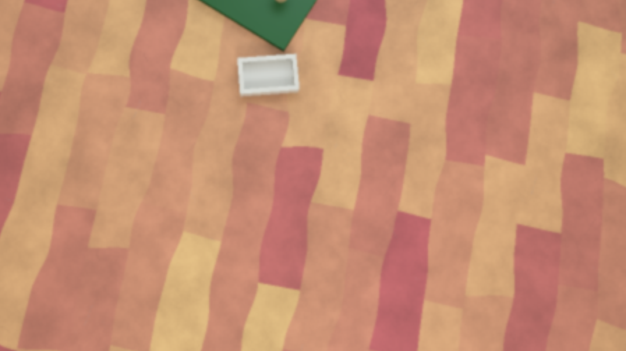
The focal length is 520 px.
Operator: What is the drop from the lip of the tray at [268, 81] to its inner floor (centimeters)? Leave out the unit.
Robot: 1.0
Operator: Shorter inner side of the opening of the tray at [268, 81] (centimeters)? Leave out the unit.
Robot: 3.6
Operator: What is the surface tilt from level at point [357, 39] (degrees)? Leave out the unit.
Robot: 0
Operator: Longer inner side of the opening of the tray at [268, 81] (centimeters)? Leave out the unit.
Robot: 6.5
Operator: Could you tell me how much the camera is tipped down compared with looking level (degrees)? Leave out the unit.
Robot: 82
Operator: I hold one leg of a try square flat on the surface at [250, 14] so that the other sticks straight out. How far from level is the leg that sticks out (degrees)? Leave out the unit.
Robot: 90
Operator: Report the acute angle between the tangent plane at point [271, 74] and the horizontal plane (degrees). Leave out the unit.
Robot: 0
